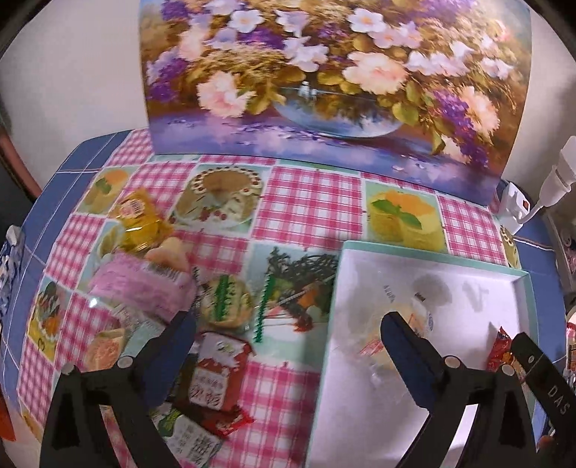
less depth (the green-printed round cake at [227, 299] vs the flower painting at [325, 77]): the green-printed round cake
the spot at pixel [384, 131] depth value: 26.8 cm
the pink packet at [144, 288] distance from viewpoint: 17.5 cm
farther from lens, the yellow packet at [140, 220] or the red-and-white packet at [216, 378]: the yellow packet
the spot at pixel [329, 393] or the spot at pixel [363, 169] nearer camera: the spot at pixel [329, 393]
Distance (the green-printed round cake at [227, 299], the pink packet at [144, 288]): 7.9 cm
depth at the spot at pixel [235, 411]: 14.3 cm
dist the red-and-white packet at [216, 378] to the yellow packet at [140, 220]: 18.4 cm
